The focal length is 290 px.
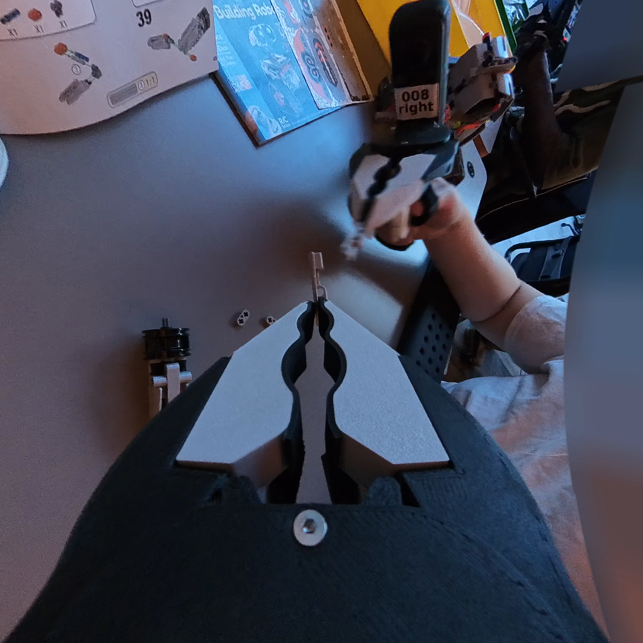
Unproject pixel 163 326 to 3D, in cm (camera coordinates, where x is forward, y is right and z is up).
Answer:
(20.0, -11.1, -0.4)

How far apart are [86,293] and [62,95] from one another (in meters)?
0.119

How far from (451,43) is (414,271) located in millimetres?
309

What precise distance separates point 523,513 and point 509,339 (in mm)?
485

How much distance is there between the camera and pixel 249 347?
0.100m

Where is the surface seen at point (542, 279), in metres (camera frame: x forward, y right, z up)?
(1.395, 1.068, 0.200)

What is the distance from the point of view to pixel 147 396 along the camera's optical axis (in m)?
0.204

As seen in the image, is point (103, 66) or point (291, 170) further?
point (291, 170)

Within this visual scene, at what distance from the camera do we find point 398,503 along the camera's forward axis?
56mm

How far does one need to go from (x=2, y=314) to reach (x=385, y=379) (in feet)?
0.719

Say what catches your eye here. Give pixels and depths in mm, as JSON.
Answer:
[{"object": "partly built toy model", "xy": [482, 77], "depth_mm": 315}, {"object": "blue leaflet", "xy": [258, 70], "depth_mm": 295}, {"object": "yellow box", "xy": [376, 18], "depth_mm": 423}, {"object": "grey table", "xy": [162, 228], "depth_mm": 224}, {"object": "thin light-grey building-toy beam", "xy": [317, 274], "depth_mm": 153}, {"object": "sticker sheet", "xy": [309, 55], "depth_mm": 346}]

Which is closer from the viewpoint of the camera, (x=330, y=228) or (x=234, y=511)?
(x=234, y=511)

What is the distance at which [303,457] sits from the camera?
278 millimetres

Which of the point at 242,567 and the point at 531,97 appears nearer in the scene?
the point at 242,567

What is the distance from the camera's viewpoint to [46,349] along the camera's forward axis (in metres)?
0.174

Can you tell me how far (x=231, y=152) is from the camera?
27.0cm

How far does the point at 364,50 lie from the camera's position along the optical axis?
0.423 metres

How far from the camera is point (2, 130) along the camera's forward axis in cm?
17.1
